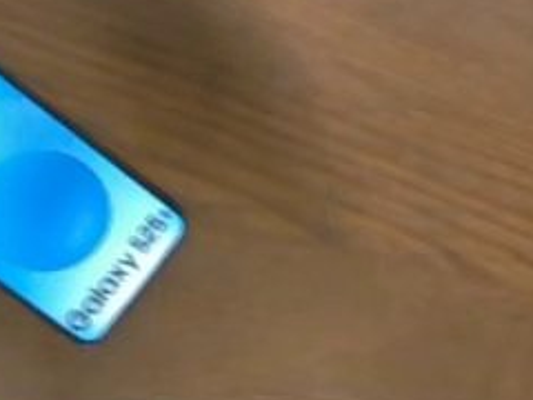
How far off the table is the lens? The camera is at 337 mm.
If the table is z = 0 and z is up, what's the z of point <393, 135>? It's 0 mm up.
